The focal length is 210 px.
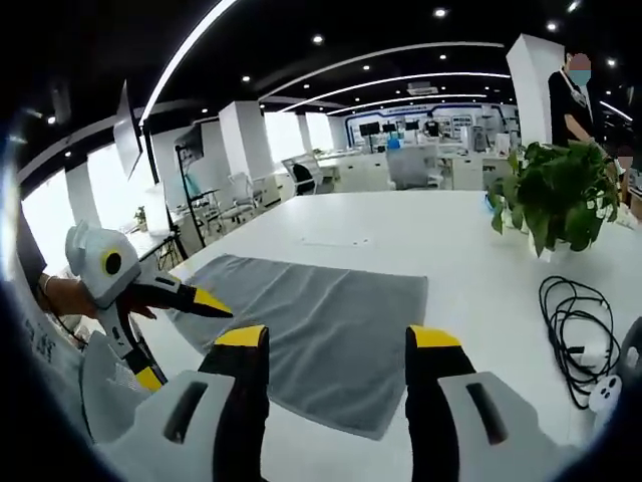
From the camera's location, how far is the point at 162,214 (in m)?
0.750

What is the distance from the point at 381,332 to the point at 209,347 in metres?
0.331

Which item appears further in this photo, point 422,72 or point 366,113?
point 366,113

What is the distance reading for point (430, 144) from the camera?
222.4 centimetres

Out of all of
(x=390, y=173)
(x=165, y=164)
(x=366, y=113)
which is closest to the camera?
(x=390, y=173)

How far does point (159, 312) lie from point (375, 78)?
5853mm

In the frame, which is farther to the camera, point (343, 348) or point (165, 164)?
point (165, 164)

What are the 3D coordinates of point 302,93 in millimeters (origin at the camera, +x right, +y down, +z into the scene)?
(-788, -3773, 4756)

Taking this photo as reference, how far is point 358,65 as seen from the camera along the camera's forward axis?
346.6 centimetres

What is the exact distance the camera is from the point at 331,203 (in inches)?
42.91

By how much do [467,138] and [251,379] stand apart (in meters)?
3.636

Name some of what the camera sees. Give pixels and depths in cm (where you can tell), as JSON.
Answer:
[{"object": "plant", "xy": [552, 201]}, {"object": "gray towel", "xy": [311, 322], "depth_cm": 36.8}, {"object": "white table", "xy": [451, 241], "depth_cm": 52.4}]

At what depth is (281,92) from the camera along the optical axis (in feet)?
14.534

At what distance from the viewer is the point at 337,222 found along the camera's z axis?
0.815 meters

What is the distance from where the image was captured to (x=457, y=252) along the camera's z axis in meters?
0.472

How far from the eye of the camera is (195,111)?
139.81 inches

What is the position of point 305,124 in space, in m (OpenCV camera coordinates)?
(-0.778, -3.263, 5.632)

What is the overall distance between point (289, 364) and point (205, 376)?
28.8cm
